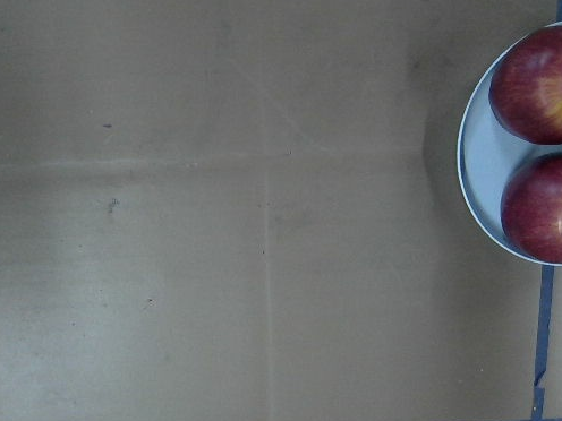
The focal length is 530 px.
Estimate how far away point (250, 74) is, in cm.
39.7
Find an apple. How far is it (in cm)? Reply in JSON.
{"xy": [541, 87], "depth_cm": 33.5}
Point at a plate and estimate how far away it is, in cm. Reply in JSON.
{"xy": [491, 154], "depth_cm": 40.4}
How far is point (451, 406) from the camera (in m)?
0.45
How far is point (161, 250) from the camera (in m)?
0.42
